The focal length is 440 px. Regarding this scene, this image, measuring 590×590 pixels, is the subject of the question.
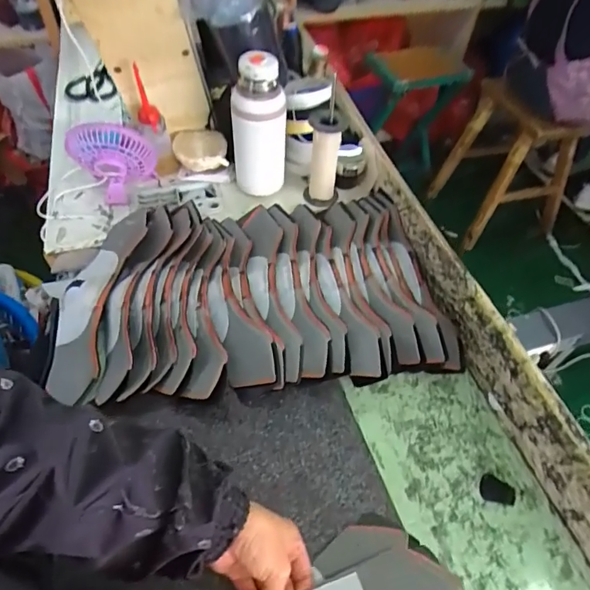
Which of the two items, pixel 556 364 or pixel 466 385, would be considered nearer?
pixel 466 385

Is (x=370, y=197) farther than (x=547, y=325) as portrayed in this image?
No

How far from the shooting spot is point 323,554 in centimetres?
43.3

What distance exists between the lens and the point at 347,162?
0.730 m

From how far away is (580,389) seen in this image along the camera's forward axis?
4.709ft

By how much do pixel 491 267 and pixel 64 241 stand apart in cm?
201.6

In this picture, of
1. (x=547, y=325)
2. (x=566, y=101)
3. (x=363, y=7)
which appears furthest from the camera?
(x=363, y=7)

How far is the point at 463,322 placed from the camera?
59.1cm

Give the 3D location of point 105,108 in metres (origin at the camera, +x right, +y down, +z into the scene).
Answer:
(-0.374, -0.368, 0.867)

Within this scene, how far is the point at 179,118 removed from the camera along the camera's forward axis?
748 mm

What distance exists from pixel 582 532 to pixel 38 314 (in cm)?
90.0

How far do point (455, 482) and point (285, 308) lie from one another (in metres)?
0.295

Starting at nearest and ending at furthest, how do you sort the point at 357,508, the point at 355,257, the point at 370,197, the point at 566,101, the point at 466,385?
1. the point at 357,508
2. the point at 466,385
3. the point at 355,257
4. the point at 370,197
5. the point at 566,101

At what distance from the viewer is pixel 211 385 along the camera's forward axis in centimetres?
51.0

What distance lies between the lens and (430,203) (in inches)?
82.42

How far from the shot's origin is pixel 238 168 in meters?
0.733

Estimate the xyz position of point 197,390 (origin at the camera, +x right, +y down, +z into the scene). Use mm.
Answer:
(-112, 111, 508)

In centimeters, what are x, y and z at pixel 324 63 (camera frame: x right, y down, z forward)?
(5.9, -45.8, 86.9)

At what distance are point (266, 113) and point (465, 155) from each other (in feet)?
4.837

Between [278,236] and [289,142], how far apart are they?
0.575ft

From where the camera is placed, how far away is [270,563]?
0.341m

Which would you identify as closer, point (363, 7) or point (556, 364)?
point (556, 364)

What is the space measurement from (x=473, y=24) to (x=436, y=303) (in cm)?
195.1
